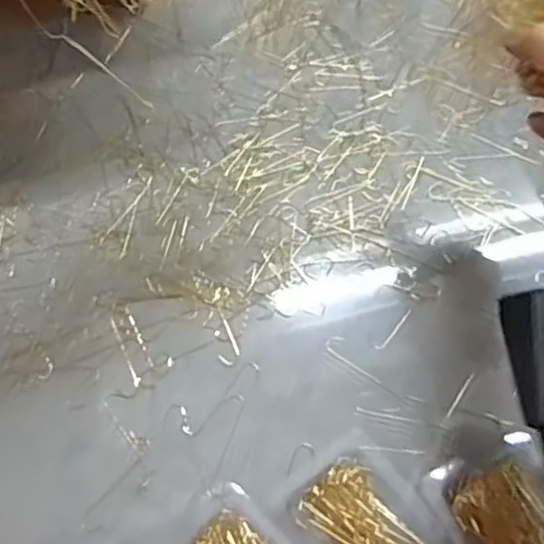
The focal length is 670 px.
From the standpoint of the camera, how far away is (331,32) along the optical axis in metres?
0.607

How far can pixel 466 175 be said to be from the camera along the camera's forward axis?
0.538 m

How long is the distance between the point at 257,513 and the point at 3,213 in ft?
0.947

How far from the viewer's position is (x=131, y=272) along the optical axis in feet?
1.575

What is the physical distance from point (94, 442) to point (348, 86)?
0.355m

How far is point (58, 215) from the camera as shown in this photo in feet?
1.647

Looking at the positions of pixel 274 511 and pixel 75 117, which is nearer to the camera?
pixel 274 511

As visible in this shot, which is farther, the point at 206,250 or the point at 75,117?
the point at 75,117

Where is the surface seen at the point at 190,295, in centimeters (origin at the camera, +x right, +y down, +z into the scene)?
(-5.8, 1.6, 47.4)

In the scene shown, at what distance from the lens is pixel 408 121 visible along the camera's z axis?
22.15 inches

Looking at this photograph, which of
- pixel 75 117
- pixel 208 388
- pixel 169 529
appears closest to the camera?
pixel 169 529

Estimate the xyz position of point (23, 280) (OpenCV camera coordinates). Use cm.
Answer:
(-18.1, 0.6, 47.4)

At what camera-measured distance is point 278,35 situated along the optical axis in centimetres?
60.5

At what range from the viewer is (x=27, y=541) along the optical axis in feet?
1.287

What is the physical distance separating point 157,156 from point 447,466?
1.008 feet

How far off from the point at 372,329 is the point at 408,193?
0.121m

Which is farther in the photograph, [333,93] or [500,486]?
[333,93]

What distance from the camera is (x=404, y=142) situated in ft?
1.806

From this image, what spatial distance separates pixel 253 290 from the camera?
480 mm

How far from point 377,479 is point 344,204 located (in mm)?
202

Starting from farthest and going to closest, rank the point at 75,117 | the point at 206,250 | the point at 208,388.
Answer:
the point at 75,117
the point at 206,250
the point at 208,388

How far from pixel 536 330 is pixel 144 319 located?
24.5cm

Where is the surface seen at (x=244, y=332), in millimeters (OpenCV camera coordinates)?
(-20, 41, 464)
